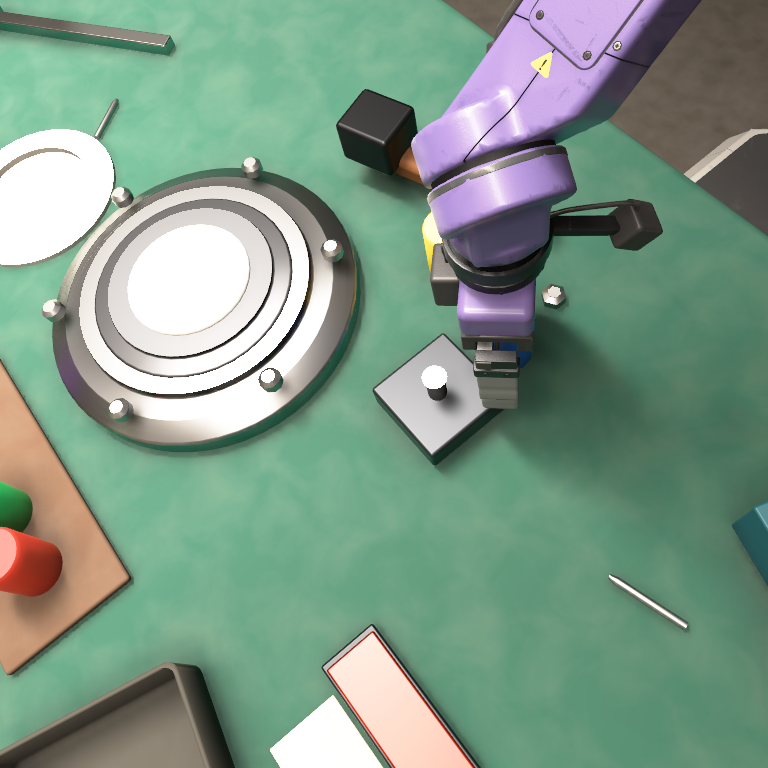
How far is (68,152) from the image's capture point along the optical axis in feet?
2.637

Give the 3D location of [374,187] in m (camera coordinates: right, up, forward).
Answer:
(-0.009, 0.197, 0.722)

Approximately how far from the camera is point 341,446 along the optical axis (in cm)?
61.8

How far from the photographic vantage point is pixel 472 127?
0.363 meters

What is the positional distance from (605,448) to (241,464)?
12.03 inches

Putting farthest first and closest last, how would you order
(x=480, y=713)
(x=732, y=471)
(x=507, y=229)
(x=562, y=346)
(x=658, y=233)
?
(x=562, y=346) → (x=732, y=471) → (x=480, y=713) → (x=658, y=233) → (x=507, y=229)

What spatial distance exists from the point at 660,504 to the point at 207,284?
1.379ft

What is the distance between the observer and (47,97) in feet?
2.786

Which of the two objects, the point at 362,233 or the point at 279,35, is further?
the point at 279,35

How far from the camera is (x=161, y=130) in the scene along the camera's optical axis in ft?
2.622

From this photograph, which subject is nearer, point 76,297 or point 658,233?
point 658,233

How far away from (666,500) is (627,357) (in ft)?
0.408

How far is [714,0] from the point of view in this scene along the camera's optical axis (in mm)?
1716

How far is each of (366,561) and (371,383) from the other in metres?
0.155

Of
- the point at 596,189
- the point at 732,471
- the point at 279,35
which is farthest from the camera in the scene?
the point at 279,35

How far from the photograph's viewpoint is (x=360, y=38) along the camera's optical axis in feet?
2.651

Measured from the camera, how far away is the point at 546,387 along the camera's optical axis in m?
0.610

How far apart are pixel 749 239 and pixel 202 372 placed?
19.39 inches

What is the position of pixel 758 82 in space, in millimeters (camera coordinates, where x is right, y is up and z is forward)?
(831, 669, 1603)

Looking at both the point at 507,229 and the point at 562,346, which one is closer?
the point at 507,229

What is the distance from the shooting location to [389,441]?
613 millimetres

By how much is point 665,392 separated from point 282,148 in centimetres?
45.6

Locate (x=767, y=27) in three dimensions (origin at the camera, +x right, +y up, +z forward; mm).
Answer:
(882, 820, 1660)
